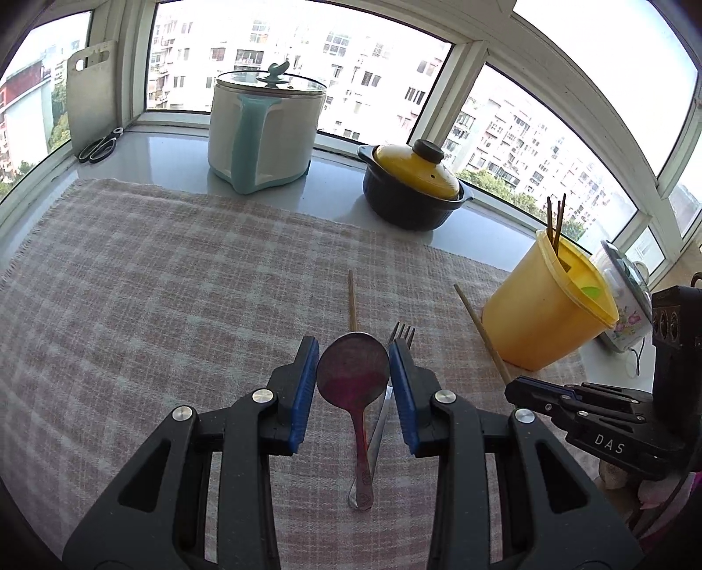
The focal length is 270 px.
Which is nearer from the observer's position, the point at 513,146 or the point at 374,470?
the point at 374,470

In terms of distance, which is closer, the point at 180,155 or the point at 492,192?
the point at 180,155

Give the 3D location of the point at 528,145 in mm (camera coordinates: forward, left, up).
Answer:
(487, -420, 312)

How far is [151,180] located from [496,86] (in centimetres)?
65.7

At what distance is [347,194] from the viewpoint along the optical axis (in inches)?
16.63

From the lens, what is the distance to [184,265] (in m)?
0.24

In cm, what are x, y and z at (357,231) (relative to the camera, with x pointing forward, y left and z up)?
(36.1, -0.7, 6.1)

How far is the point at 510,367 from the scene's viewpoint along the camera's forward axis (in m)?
0.29

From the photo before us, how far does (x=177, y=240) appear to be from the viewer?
258 mm

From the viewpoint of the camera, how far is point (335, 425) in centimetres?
19.5

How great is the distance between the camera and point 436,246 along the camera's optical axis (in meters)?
0.40

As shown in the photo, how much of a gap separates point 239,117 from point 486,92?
48.0 cm

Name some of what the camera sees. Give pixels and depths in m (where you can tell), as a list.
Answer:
- white board (90,92)
- cloth (154,285): 0.216 m
- dark pot (410,193): 0.342 m
- spoon (353,374): 0.115 m

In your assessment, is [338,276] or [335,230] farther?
[335,230]

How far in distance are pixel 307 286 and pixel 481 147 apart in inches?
20.11

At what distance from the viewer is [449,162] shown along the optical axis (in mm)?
548

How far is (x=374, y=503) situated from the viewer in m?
0.16

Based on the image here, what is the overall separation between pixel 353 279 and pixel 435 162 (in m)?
0.22
